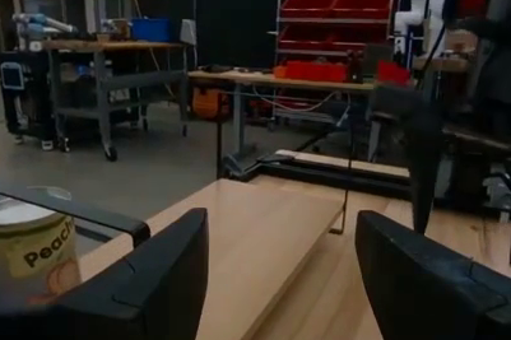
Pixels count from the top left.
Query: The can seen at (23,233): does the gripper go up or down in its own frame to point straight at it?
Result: Down.
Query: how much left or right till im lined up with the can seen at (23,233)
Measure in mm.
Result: 158mm left.
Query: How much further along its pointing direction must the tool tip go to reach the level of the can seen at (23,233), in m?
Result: About 0.134m.
